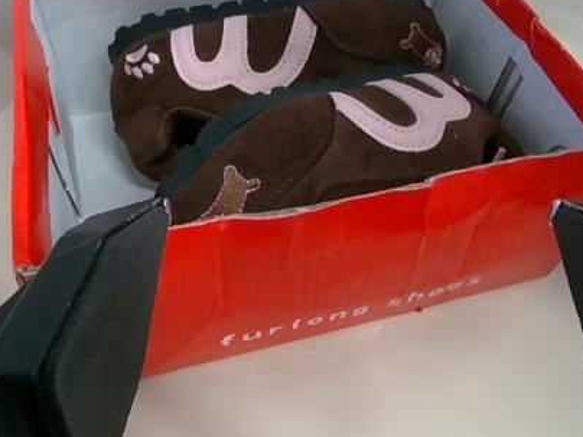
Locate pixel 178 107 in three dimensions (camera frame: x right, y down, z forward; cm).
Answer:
(-4.6, -4.6, 23.3)

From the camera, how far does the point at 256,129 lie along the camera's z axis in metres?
0.200

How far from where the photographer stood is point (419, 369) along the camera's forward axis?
22.5cm

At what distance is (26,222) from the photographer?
0.522 ft

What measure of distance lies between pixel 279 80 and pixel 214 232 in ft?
0.343

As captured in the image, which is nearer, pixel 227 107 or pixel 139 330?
pixel 139 330

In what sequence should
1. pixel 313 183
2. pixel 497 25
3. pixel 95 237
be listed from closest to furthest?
pixel 95 237 < pixel 313 183 < pixel 497 25

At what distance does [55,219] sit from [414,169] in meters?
0.129

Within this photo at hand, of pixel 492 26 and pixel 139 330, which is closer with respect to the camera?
pixel 139 330

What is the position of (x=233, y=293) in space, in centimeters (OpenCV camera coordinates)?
(-1.9, 2.4, 18.5)

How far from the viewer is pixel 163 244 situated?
4.06 inches

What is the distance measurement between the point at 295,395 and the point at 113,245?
0.152 m

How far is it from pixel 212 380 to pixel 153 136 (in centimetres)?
10.0

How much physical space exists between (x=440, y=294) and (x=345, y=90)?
92 millimetres

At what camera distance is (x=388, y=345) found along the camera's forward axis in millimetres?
230

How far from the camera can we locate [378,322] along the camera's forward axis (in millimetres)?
235

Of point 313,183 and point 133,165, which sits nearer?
point 313,183

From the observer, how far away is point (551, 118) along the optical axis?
0.232 meters

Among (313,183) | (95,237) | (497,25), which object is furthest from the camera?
(497,25)

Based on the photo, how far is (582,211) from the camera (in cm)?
9.3

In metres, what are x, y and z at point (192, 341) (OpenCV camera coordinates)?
(-0.034, 0.043, 0.203)

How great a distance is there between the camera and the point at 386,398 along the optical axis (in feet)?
0.712

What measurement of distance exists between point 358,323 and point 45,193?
0.417 feet
